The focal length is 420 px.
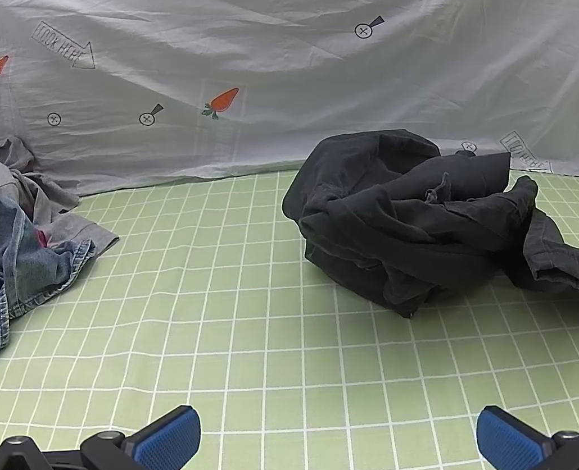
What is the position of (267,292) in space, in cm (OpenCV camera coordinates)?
(-2.5, 6.7, 48.5)

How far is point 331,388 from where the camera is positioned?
0.370 meters

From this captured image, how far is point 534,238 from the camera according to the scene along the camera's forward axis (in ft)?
1.032

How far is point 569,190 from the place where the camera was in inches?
25.15

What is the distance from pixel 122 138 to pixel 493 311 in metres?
0.667

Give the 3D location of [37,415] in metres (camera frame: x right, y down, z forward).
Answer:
(-0.278, 0.175, 0.361)

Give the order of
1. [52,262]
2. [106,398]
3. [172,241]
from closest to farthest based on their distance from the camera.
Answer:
[106,398], [52,262], [172,241]

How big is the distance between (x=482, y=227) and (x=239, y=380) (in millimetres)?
272

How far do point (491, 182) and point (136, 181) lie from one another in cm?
59.2

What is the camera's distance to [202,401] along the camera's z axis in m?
0.371

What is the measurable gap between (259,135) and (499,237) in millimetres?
482

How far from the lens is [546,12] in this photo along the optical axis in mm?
545

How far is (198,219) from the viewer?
626 mm

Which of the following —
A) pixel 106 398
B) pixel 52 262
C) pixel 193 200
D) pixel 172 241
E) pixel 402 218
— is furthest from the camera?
pixel 193 200

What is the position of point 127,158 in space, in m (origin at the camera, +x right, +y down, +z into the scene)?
(-0.303, -0.153, 0.743)

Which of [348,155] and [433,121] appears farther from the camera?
[433,121]

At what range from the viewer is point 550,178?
0.675 metres

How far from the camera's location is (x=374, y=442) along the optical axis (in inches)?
12.61

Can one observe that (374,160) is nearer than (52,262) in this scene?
Yes

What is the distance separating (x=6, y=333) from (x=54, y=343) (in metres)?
0.081

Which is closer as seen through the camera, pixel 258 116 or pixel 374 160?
pixel 374 160

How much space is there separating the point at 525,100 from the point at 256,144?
0.489 metres

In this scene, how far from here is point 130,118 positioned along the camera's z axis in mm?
698
